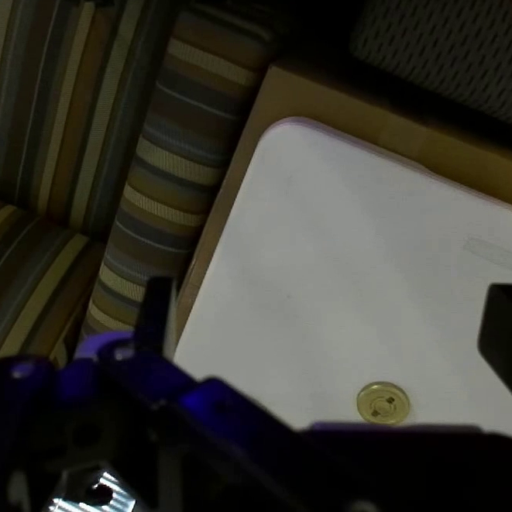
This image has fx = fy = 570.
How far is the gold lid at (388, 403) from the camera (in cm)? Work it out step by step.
Physical span ~ 6.7 cm
Endpoints: (357, 403), (409, 403)
Apparent span = 409 - 357 = 52 px
Distance = focal length * physical span / apparent span = 570 * 6.7 / 52 = 73.4 cm
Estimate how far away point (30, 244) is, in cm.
95.8
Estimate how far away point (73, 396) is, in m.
0.11
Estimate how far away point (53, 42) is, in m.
0.92
